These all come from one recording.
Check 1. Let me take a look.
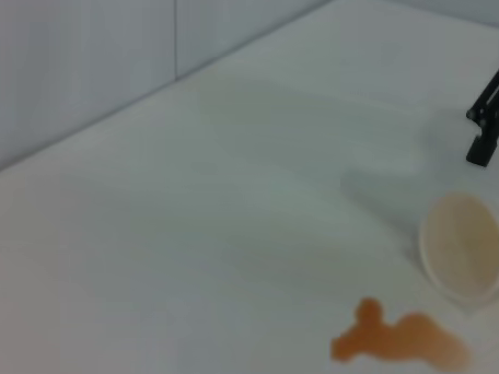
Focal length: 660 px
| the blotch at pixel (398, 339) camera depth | 403 millimeters |
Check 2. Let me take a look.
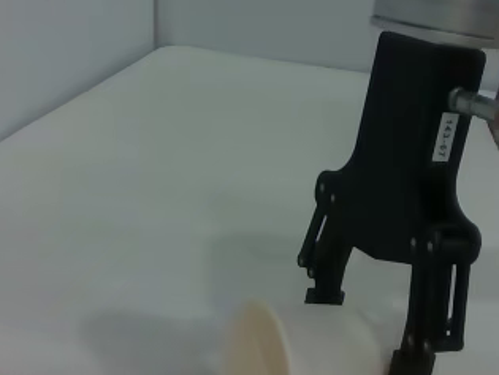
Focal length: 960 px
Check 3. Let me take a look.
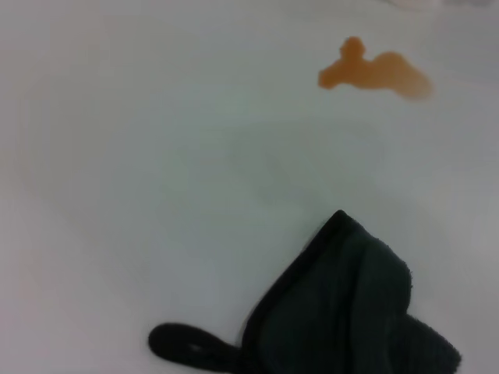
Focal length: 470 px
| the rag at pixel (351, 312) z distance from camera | 248 millimeters |
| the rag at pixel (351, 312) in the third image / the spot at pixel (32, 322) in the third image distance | 161 millimeters |
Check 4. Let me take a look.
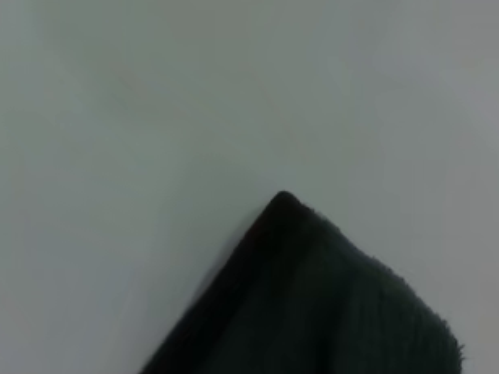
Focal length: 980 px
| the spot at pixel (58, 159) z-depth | 244 millimeters |
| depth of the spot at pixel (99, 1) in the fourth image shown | 267 millimeters |
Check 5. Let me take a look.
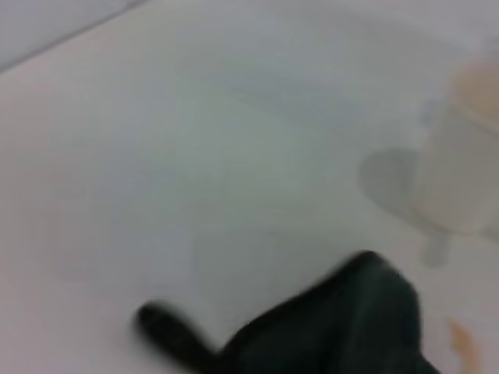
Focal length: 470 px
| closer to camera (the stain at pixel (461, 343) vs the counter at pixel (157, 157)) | the stain |
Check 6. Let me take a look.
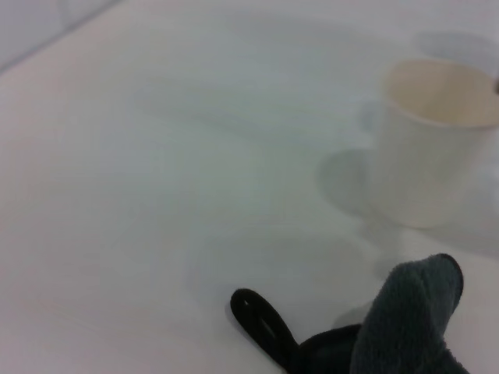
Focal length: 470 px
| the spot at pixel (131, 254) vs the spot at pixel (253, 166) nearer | the spot at pixel (131, 254) |
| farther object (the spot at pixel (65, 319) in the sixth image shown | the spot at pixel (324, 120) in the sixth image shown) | the spot at pixel (324, 120) in the sixth image shown |
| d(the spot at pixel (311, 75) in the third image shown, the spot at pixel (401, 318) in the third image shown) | 184 millimeters |
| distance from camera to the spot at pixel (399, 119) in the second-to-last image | 368 millimeters |
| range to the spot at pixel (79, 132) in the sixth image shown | 341 millimeters |
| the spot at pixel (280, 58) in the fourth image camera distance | 272 millimeters |
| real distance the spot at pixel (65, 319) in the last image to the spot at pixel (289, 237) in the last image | 129 millimeters |
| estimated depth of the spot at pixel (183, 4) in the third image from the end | 273 millimeters |
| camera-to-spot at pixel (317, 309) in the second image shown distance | 437 millimeters |
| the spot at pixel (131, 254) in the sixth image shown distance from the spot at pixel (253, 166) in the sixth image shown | 106 millimeters |
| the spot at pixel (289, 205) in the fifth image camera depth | 289 millimeters |
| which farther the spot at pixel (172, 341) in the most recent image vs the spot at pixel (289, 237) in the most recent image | the spot at pixel (289, 237) in the most recent image |
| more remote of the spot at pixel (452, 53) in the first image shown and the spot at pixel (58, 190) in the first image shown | the spot at pixel (452, 53) in the first image shown |
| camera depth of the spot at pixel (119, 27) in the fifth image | 425 millimeters |
